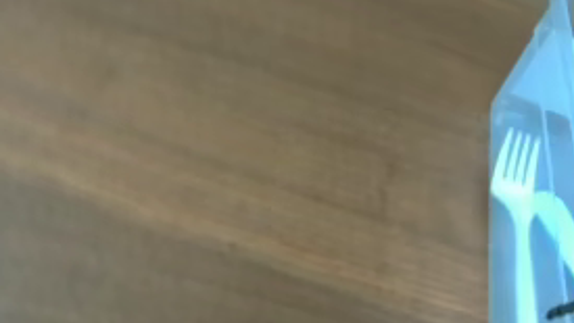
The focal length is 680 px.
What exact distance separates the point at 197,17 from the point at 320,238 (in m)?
0.177

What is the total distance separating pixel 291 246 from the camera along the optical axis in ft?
1.077

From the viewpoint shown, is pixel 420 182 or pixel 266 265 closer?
pixel 266 265

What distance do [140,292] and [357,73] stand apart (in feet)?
0.747

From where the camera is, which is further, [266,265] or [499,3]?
[499,3]

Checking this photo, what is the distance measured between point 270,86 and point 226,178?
86mm

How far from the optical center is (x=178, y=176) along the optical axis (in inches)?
13.14

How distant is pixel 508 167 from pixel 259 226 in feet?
0.495

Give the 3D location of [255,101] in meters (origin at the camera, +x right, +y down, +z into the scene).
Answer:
(-0.019, -0.036, 0.394)

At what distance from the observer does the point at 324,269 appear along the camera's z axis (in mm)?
325

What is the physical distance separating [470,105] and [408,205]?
0.128m

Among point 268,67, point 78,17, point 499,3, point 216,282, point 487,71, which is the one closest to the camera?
point 216,282

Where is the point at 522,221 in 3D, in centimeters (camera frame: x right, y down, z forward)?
(11.4, 2.9, 33.6)

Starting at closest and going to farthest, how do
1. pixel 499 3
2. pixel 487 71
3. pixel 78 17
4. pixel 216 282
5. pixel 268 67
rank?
pixel 216 282 < pixel 78 17 < pixel 268 67 < pixel 487 71 < pixel 499 3

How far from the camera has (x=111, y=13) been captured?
0.404 metres

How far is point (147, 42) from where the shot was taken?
0.396 m

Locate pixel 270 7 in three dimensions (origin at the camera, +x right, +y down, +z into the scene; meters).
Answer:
(-0.012, -0.110, 0.472)

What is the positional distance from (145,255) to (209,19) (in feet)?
0.628

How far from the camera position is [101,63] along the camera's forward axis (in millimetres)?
369

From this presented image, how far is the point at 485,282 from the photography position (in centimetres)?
35.8

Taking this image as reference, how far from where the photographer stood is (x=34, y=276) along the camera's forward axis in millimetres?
271

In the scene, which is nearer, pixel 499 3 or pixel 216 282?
pixel 216 282

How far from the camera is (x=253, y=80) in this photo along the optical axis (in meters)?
0.408
